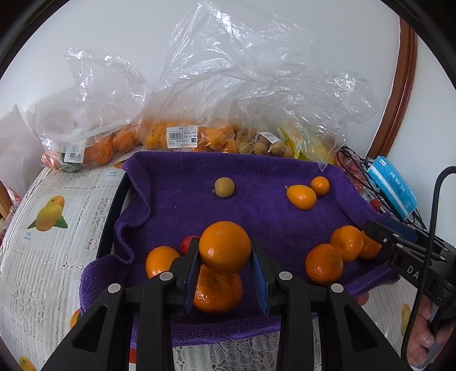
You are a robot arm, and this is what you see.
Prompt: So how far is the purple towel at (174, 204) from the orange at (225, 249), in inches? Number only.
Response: 4.8

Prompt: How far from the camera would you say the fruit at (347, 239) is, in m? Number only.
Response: 0.152

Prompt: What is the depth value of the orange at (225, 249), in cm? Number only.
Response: 9.4

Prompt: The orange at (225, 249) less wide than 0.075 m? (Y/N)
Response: Y

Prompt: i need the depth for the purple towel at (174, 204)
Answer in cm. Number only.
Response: 19.8

